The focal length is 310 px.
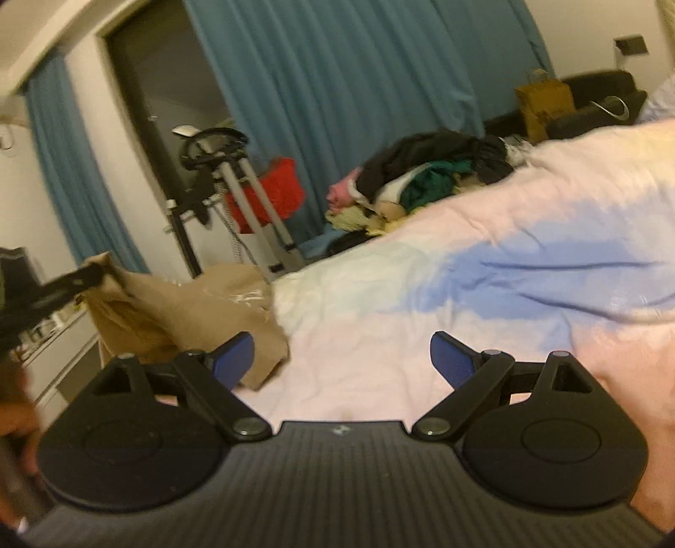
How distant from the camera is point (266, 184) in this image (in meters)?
1.129

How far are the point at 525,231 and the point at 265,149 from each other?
1.280 meters

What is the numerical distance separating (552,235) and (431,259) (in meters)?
0.163

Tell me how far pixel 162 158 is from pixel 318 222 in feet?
3.432

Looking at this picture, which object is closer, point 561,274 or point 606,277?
point 606,277

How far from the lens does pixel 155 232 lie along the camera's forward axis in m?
1.565

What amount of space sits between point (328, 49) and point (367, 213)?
2.688ft

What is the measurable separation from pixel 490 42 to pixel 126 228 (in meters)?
2.265

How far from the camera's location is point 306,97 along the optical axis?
1.301 m

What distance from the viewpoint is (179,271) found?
164.2cm

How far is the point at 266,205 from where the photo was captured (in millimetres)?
1149

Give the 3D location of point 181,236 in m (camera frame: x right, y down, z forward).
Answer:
(-0.588, -0.095, 1.039)

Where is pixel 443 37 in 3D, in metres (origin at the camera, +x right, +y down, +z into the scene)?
(0.485, -1.074, 1.151)

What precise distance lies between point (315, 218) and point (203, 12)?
1257 millimetres

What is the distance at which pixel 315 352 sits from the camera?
1.094 ft

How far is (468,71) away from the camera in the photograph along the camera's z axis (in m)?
1.244

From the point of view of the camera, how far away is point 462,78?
1.214 metres

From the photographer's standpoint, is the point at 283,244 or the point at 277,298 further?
the point at 283,244

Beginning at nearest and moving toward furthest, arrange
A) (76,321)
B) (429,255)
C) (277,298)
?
(429,255) < (277,298) < (76,321)

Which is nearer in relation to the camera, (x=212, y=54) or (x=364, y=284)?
(x=364, y=284)

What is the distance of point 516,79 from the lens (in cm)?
124.3

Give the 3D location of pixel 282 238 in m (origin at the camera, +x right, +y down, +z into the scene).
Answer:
(-0.230, -0.093, 1.208)

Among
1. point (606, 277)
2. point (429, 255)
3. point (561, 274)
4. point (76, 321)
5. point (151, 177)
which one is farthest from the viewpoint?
point (151, 177)
